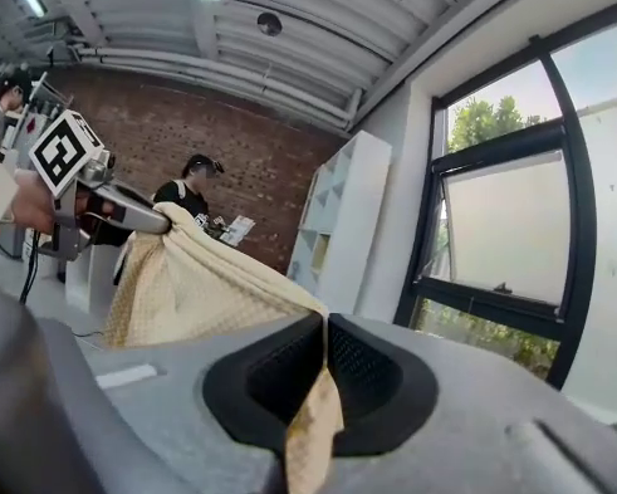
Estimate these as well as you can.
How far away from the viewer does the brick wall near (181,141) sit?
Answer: 163 cm
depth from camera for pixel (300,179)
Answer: 204 cm
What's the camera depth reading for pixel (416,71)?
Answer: 97 cm
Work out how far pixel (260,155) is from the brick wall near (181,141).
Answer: 87 cm
